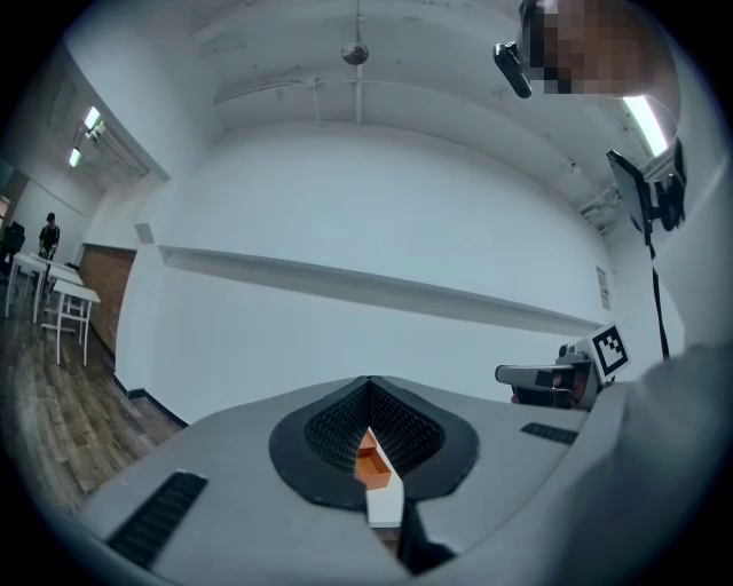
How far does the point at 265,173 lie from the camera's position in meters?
1.139

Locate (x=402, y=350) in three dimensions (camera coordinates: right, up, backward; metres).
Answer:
(0.221, -0.371, -1.053)

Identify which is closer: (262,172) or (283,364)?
(283,364)

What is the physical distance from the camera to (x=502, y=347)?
3.521 feet

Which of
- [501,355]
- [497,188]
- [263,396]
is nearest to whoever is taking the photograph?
[263,396]

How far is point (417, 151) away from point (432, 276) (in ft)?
3.918

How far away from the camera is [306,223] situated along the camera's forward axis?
1.041m

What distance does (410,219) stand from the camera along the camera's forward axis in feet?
3.549

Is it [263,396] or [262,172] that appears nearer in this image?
[263,396]

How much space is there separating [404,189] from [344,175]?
0.465 m

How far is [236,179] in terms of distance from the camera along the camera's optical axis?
112.4 centimetres

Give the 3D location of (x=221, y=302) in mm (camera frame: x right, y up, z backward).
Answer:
(-1088, -76, -1064)

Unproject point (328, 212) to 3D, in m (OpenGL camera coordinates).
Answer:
(-0.261, 0.532, -1.067)

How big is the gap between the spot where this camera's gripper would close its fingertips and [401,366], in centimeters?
102.9

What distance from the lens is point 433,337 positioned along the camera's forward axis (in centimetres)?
107.9

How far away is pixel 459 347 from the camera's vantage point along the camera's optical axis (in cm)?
106.8

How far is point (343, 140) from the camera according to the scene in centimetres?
125.6

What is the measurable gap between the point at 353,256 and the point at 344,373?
71.7 centimetres

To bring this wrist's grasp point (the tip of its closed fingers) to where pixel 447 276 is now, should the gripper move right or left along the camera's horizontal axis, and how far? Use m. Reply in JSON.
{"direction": "right", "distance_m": 0.480}

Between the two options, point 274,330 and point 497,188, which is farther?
point 497,188

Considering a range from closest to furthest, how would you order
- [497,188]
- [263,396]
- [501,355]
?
1. [263,396]
2. [501,355]
3. [497,188]

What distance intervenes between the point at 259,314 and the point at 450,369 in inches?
52.81

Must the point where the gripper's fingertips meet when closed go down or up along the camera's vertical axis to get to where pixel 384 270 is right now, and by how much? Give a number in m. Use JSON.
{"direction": "up", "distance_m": 0.180}

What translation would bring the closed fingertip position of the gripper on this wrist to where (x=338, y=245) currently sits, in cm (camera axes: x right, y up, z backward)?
(-18.4, 33.8, -90.4)

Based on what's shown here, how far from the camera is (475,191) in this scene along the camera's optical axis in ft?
3.888

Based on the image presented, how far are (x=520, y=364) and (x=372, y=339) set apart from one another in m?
1.195

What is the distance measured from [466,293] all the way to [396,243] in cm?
55.1
